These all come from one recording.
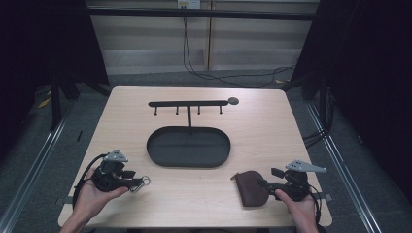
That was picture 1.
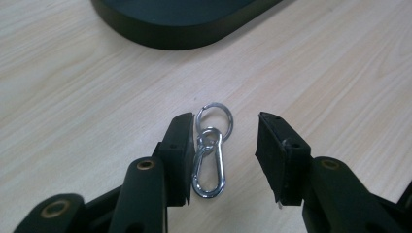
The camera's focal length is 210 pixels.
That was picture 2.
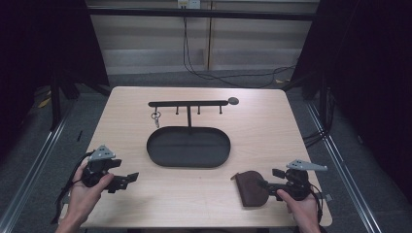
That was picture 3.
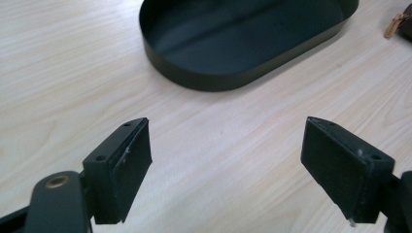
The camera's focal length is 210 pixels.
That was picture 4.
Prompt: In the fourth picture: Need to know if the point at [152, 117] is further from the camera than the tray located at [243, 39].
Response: no

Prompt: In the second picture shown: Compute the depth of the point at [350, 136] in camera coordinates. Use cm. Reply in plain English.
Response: In camera coordinates, the point at [350, 136] has a depth of 17.0 centimeters.

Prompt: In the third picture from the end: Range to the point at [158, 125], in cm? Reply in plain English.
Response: The camera sees the point at [158, 125] at a depth of 15.4 centimeters.

